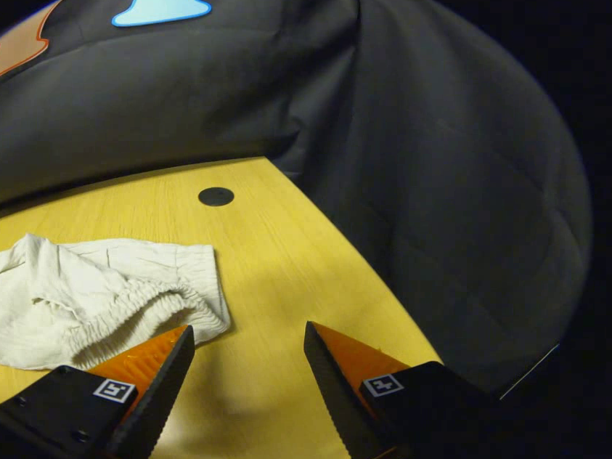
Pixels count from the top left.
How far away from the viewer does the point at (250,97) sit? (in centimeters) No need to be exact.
Depth: 31 centimeters.
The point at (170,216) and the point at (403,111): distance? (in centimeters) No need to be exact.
Estimated: 49 centimeters.
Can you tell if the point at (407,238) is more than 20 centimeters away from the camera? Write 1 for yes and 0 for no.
1
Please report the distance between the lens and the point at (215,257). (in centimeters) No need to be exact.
Roughly 23 centimeters from the viewpoint.
